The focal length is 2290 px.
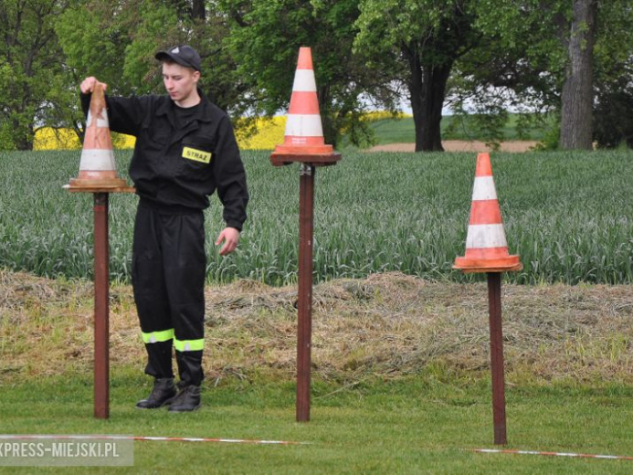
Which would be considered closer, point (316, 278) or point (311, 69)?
point (311, 69)

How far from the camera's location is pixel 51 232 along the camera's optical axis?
24139 millimetres

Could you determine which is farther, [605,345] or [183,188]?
[605,345]

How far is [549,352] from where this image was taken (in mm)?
15973

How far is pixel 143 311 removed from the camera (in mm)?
12616

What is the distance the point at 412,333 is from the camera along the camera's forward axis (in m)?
16.8

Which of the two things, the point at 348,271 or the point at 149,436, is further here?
the point at 348,271

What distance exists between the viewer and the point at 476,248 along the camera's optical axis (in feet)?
34.7

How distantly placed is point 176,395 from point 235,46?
65.5m

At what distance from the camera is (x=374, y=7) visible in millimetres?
59944

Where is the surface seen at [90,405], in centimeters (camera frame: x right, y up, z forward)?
(-132, -98, 1336)

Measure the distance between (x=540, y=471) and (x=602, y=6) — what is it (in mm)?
54811

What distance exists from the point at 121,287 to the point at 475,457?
32.8 feet

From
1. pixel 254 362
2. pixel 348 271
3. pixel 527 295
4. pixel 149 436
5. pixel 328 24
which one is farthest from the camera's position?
pixel 328 24

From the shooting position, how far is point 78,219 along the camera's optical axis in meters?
28.0

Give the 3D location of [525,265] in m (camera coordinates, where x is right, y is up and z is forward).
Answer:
(2.09, -0.28, 22.86)

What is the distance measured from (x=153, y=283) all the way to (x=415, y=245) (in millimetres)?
11048

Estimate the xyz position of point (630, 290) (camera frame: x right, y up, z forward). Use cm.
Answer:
(267, -45, 1944)

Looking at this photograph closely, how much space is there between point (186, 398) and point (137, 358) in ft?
10.6

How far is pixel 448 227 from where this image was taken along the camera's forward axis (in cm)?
2579

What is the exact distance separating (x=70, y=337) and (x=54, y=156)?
1928 inches

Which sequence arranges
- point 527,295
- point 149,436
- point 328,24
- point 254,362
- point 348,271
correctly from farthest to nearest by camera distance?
point 328,24
point 348,271
point 527,295
point 254,362
point 149,436

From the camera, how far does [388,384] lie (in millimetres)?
14918
